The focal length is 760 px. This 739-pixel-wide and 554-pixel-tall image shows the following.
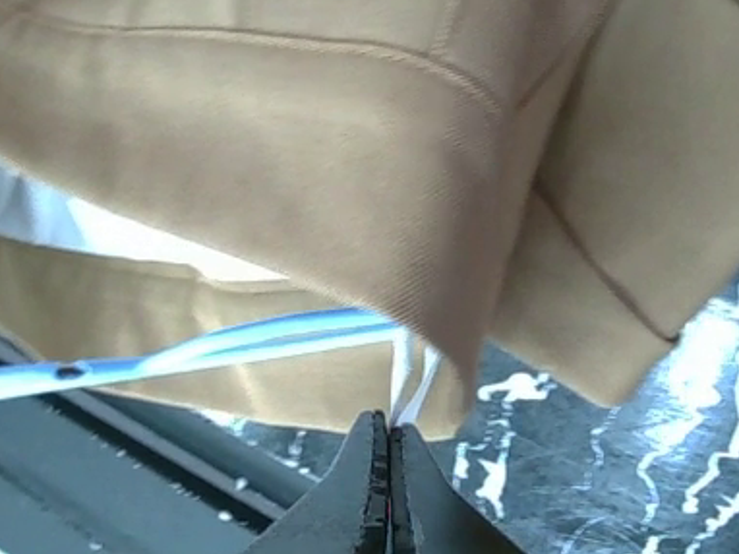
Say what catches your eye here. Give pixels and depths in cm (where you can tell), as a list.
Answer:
- hanger wire (159, 369)
- skirt hem (353, 113): 13.1 cm

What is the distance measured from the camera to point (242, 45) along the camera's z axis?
0.145 meters

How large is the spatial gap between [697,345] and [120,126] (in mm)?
165

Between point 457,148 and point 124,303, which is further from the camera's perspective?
point 124,303

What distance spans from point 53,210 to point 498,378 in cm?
15.7

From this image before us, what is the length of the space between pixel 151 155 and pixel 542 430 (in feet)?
0.524

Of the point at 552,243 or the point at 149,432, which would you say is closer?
the point at 552,243

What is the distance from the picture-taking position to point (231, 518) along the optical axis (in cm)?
33.4

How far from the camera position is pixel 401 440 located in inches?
4.88

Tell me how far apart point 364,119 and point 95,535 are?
13.07 inches

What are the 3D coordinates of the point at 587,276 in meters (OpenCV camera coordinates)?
(0.052, 0.000, 0.180)

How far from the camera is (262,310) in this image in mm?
229

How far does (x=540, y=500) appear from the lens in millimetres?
256

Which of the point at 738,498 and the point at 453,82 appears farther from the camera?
the point at 738,498

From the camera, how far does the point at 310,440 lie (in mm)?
301

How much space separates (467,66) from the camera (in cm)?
13.0

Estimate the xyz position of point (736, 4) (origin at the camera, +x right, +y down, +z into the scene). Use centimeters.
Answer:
(7.7, -5.7, 16.0)

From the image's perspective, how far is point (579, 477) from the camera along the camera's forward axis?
24.6 centimetres
